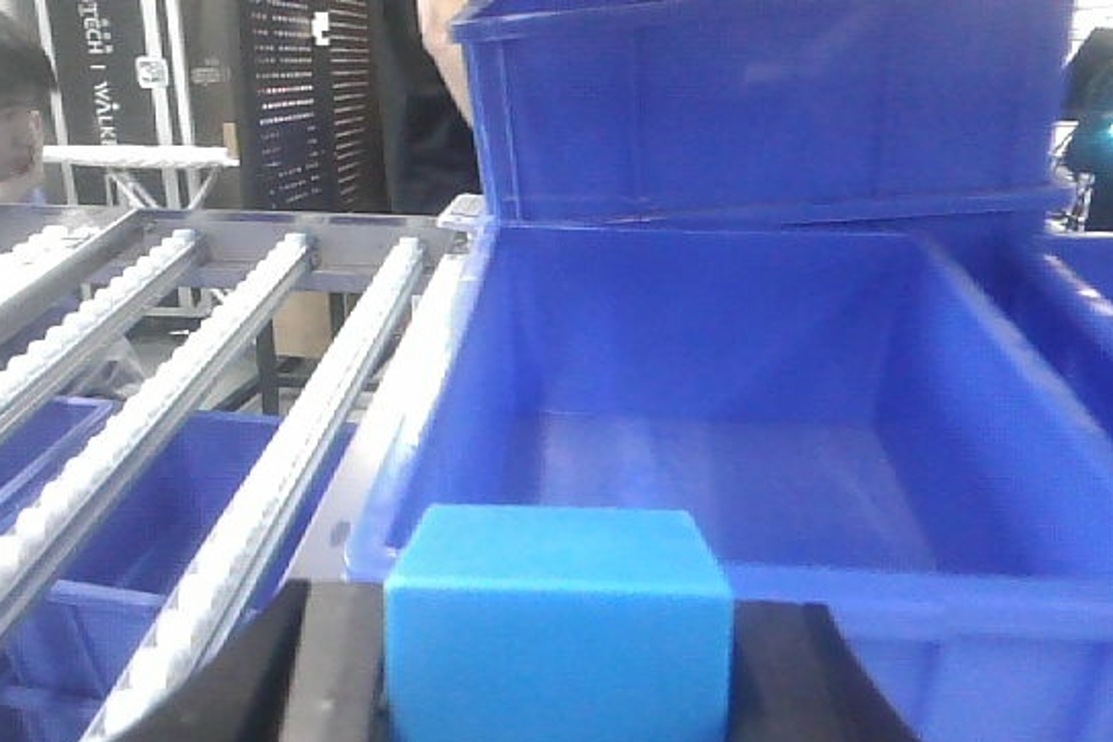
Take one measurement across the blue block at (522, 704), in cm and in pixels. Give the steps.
Real span ≈ 3.3 cm
Edge pixels: (389, 701), (723, 709)
Apparent span = √((723 - 389)² + (709 - 701)²) = 334 px
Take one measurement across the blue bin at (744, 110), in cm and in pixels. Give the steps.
Real span ≈ 43.0 cm
Edge pixels: (474, 110), (1054, 110)
Apparent span = 1054 - 474 = 580 px
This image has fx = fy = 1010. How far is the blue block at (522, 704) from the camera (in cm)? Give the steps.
Depth = focal length · real span / apparent span = 1010 · 3.3 / 334 = 10.0 cm
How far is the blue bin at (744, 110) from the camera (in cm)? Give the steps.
Depth = focal length · real span / apparent span = 1010 · 43.0 / 580 = 74.9 cm
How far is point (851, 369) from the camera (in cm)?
82.2
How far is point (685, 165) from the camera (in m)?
0.792
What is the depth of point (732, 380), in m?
0.833
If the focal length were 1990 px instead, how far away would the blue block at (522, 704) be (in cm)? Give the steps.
Depth = focal length · real span / apparent span = 1990 · 3.3 / 334 = 19.7 cm
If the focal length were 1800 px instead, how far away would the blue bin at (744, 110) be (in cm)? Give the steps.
Depth = focal length · real span / apparent span = 1800 · 43.0 / 580 = 133.4 cm
